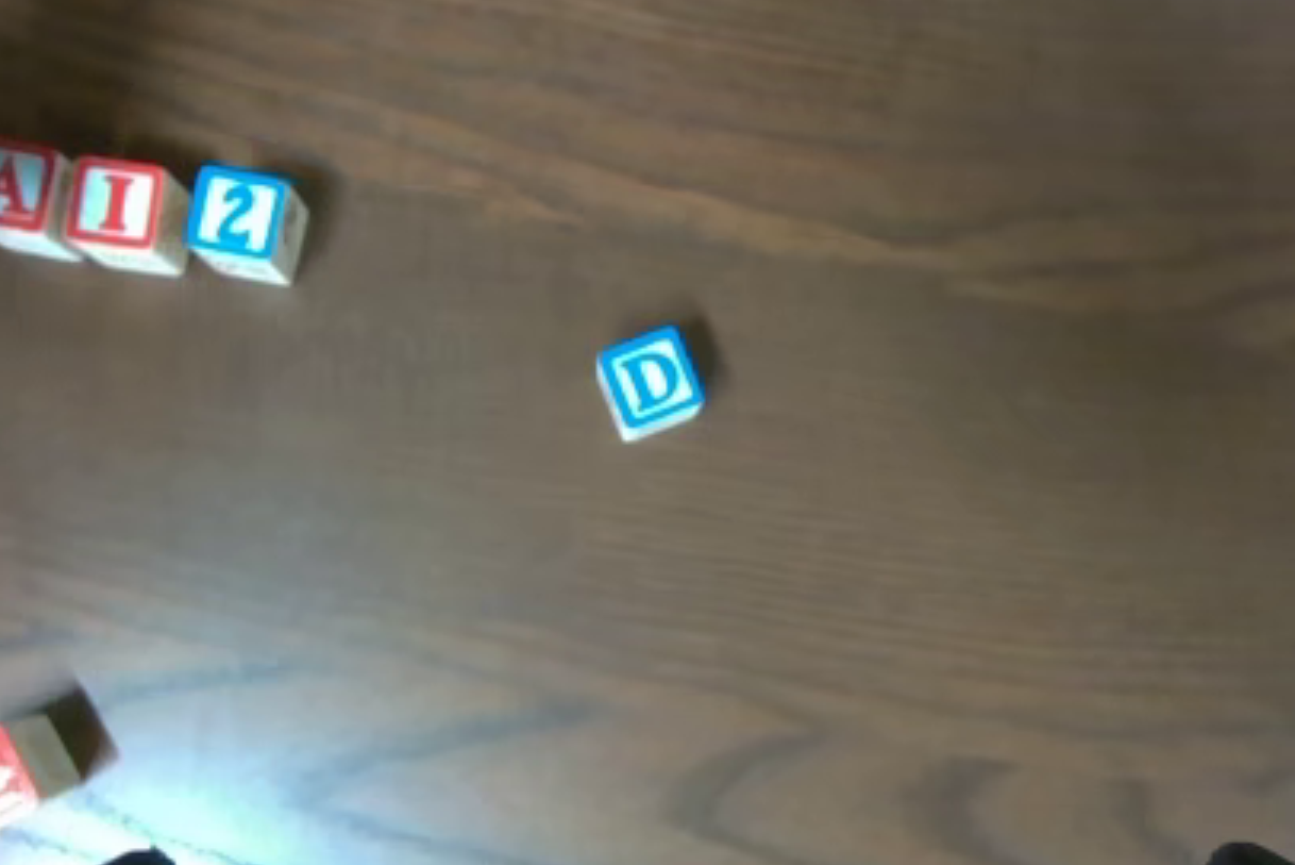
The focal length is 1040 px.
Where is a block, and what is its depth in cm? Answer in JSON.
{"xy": [250, 218], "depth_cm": 35.2}
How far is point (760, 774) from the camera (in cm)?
39.1
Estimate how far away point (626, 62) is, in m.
0.40
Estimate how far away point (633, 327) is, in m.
0.40
